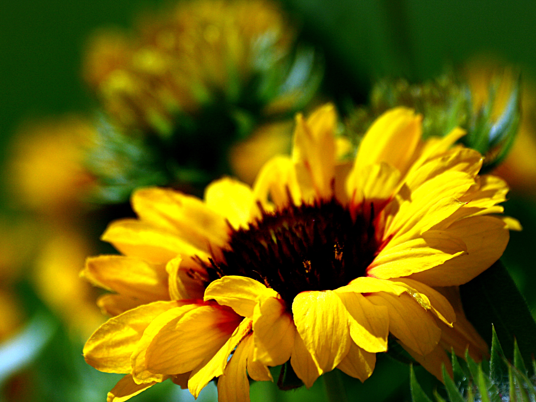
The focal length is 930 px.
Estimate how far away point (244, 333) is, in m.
0.15
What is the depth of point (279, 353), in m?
0.15
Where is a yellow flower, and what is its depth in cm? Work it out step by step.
Pixel: (302, 263)
Opposite edges: (90, 338), (504, 198)
Size in the image = √((504 − 90)² + (338 − 198)²) = 437 px
Actual size ≈ 7.7 cm
Distance from the camera = focal length × actual size / size in the image = 930 × 7.7 / 437 = 16.4 cm
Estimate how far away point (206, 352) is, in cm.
15.6
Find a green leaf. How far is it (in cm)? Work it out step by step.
Pixel: (501, 312)
Opposite edges: (475, 277), (533, 355)
Size in the image = √((533 − 475)² + (355 − 277)²) = 97 px
Actual size ≈ 1.6 cm
Distance from the camera = focal length × actual size / size in the image = 930 × 1.6 / 97 = 15.3 cm
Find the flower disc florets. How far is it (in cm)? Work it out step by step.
Pixel: (302, 249)
Opposite edges: (214, 265), (376, 239)
Size in the image = √((376 − 214)² + (265 − 239)²) = 164 px
Actual size ≈ 3.2 cm
Distance from the camera = focal length × actual size / size in the image = 930 × 3.2 / 164 = 18.1 cm
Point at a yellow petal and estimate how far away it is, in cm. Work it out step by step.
Pixel: (150, 243)
Opposite edges: (104, 231), (210, 256)
Size in the image = √((210 − 104)² + (256 − 231)²) = 109 px
Actual size ≈ 2.1 cm
Distance from the camera = focal length × actual size / size in the image = 930 × 2.1 / 109 = 17.9 cm
